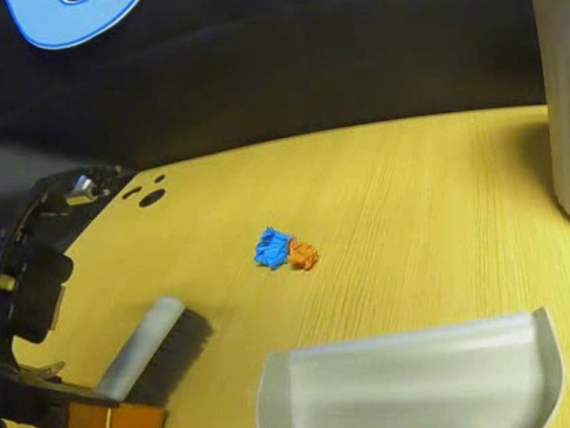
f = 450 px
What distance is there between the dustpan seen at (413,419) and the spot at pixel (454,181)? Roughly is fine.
That's roughly 13 in.
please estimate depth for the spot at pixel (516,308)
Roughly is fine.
Approximately 11 in.
